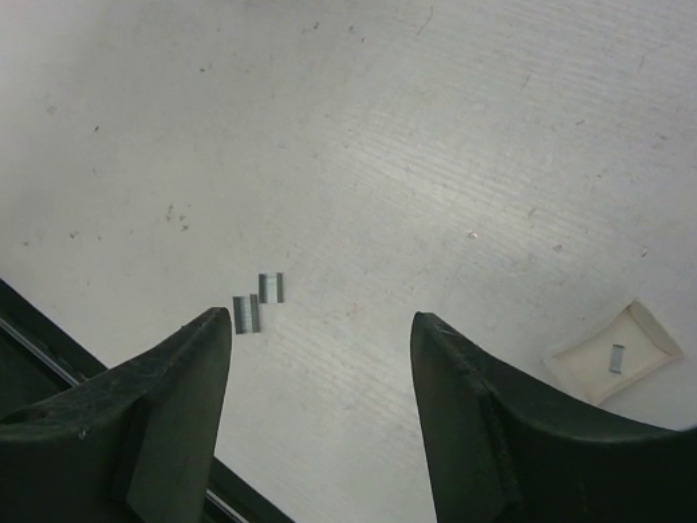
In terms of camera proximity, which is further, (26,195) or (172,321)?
(26,195)

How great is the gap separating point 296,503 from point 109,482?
0.861 feet

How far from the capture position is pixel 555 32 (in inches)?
10.81

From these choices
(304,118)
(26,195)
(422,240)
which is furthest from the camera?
(26,195)

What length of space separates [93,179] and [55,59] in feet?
0.361

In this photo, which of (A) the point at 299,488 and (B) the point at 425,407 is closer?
(B) the point at 425,407

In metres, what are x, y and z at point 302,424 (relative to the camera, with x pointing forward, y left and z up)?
(0.307, 0.027, -0.095)

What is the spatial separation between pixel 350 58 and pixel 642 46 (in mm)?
154

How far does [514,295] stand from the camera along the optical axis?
0.892 feet

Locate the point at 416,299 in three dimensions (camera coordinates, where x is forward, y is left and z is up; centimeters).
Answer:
(28.9, -3.7, -2.1)

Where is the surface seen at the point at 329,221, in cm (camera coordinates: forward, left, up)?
(31.1, 1.1, 2.3)

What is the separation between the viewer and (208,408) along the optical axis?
0.404 ft

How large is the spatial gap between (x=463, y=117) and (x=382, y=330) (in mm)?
125

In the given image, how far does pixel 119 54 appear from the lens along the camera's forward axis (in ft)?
1.246

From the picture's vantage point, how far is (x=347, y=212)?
0.307 meters

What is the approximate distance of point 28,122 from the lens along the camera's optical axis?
0.408 metres

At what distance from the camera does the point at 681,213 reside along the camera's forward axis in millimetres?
249

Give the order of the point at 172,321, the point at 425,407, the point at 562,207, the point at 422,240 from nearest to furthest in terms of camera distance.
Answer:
the point at 425,407, the point at 562,207, the point at 422,240, the point at 172,321

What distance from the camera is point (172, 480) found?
0.309 feet

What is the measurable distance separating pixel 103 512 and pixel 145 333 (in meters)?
0.306

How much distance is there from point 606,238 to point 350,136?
0.486 feet

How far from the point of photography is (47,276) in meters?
0.389

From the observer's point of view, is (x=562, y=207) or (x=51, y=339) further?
(x=51, y=339)
